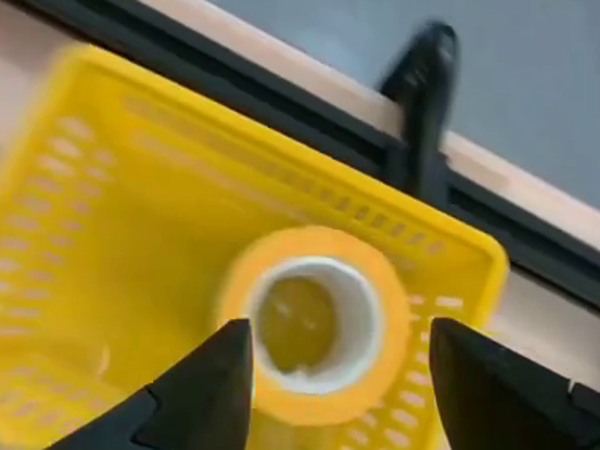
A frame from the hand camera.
Q1. Would moving the gripper 57mm in its pointing direction leave it still before the yellow tape roll @ (x=310, y=324)?
A) Yes B) No
A1. A

Q2. Is the yellow tape roll @ (x=310, y=324) left or right of the gripper, and by how much? No need to be exact.
A2. left by 8mm

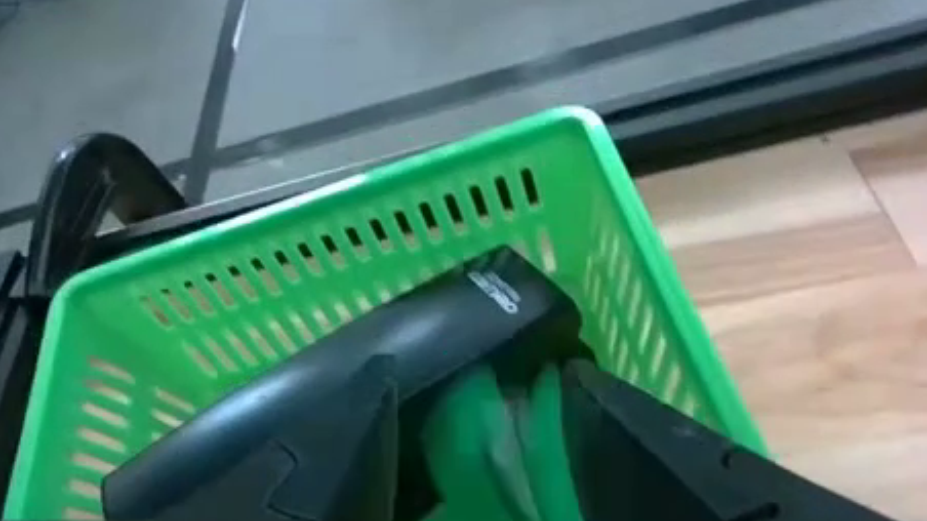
Q3. Would moving the gripper 50mm in its pointing direction leave it still before the green basket @ (x=372, y=247)?
A) Yes B) No
A3. A

Q4. Is the black stapler @ (x=446, y=331) left or right of the gripper, and by how much? No need to be exact.
A4. left by 5mm

